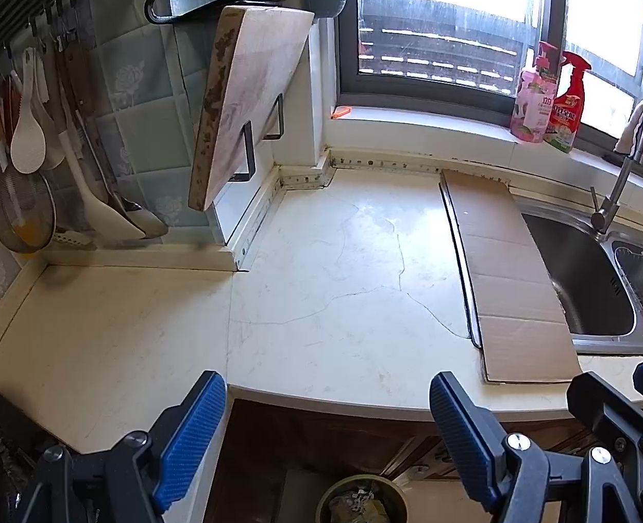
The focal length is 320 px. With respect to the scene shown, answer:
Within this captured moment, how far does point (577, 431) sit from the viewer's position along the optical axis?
1.279 feet

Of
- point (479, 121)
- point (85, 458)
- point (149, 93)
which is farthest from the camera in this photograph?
point (479, 121)

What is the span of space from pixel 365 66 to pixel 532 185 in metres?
0.507

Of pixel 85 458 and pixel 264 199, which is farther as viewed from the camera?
pixel 264 199

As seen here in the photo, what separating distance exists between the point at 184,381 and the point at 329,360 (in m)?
0.179

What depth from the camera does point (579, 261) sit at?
58.9 centimetres

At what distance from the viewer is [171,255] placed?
0.465m

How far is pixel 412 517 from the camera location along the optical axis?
716 millimetres

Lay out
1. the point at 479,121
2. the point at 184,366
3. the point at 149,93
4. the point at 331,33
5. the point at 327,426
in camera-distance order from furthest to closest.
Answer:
the point at 479,121, the point at 331,33, the point at 327,426, the point at 184,366, the point at 149,93

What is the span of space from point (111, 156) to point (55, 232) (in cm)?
17.5

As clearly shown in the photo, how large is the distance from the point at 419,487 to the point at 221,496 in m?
0.722

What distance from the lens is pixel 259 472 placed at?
572mm

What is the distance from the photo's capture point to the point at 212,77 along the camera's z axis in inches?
9.16

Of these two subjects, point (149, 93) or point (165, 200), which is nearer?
point (149, 93)

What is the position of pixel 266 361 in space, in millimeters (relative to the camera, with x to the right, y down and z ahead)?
(-65, 117, 359)

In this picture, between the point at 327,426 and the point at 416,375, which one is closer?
the point at 416,375

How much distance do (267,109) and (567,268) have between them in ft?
2.476

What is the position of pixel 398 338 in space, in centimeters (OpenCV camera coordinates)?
(9.5, 9.3, 37.6)

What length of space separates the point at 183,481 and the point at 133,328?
0.401 m

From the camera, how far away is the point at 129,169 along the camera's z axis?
0.368m

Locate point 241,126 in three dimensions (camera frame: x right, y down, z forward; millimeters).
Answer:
(-91, -159, 340)

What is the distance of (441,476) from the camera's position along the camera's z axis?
2.262 feet

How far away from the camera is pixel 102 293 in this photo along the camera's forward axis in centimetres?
45.2
